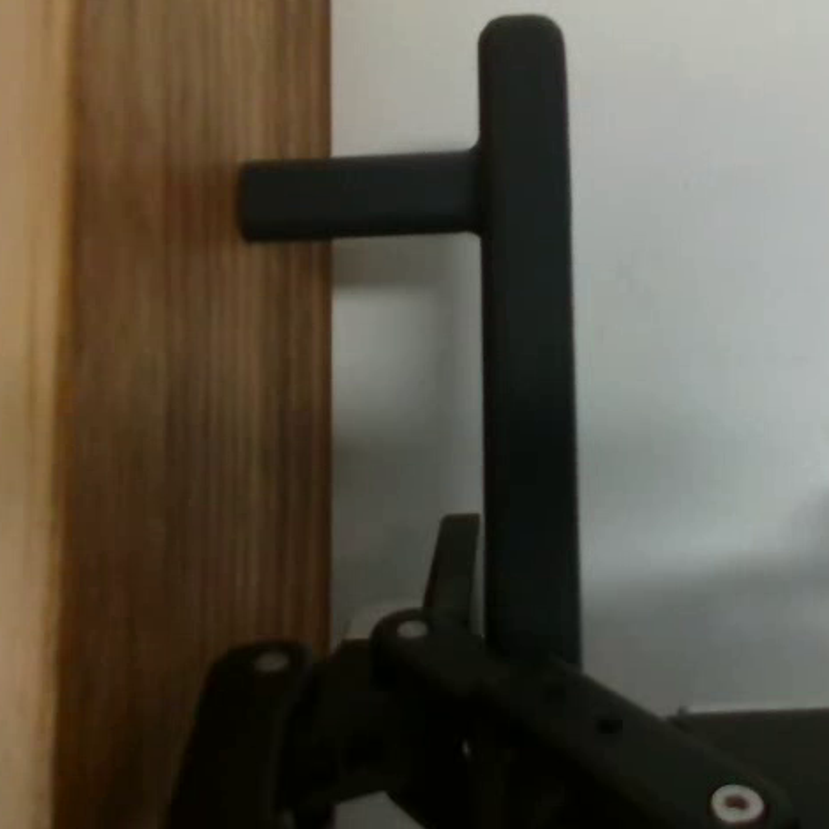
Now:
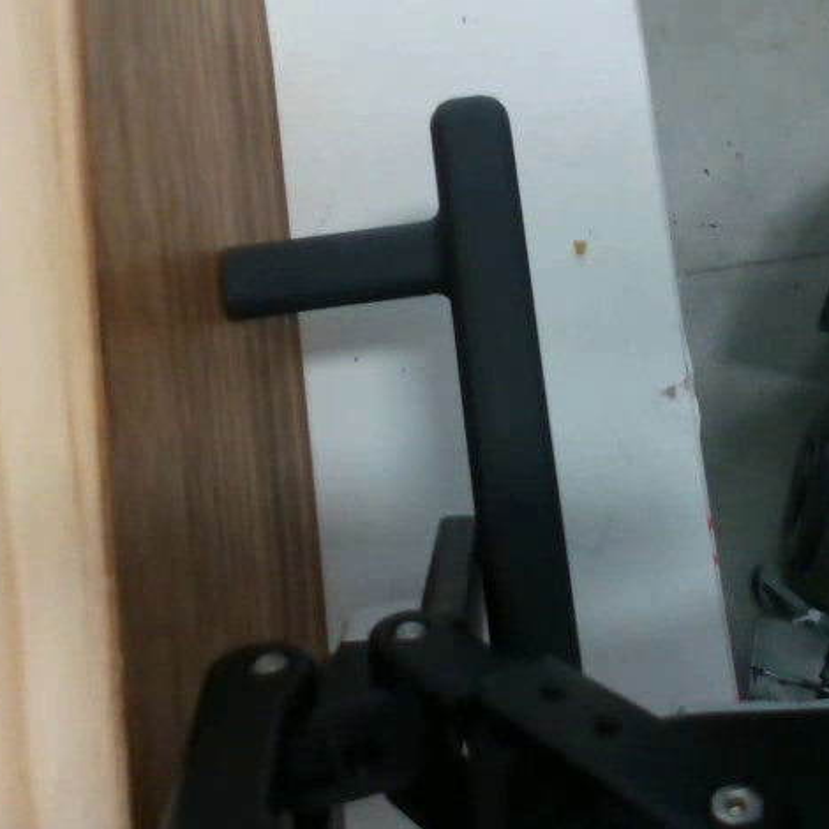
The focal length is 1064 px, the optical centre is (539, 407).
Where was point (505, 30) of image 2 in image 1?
out of view
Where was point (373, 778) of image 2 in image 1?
on the gripper
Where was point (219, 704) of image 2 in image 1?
on the gripper
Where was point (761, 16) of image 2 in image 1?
out of view
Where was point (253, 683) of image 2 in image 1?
on the gripper
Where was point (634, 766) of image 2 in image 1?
on the gripper
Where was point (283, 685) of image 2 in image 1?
on the gripper
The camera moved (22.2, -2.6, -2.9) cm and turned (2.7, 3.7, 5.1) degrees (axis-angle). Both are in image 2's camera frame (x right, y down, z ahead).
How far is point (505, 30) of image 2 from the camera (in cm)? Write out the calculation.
In image 1: out of view, so can't triangulate
Estimated depth ~ 26.0 cm
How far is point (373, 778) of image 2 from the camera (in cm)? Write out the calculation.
In image 1: it moves with the camera, so can't triangulate
Estimated depth ~ 12.4 cm
